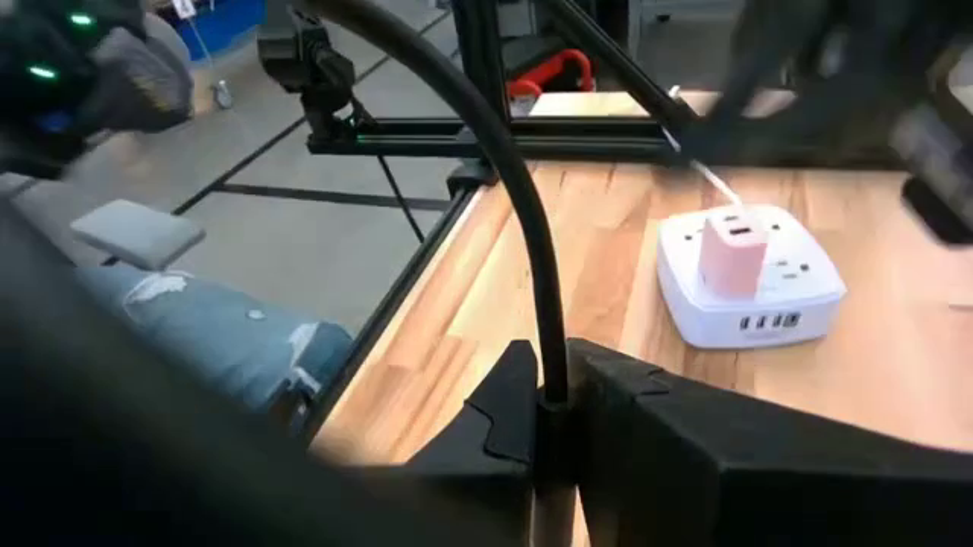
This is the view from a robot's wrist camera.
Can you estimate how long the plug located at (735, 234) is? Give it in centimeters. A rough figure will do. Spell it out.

six centimetres

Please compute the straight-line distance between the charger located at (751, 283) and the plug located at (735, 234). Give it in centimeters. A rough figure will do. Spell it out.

four centimetres

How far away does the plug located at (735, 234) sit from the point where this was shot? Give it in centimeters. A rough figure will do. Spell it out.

twenty-nine centimetres

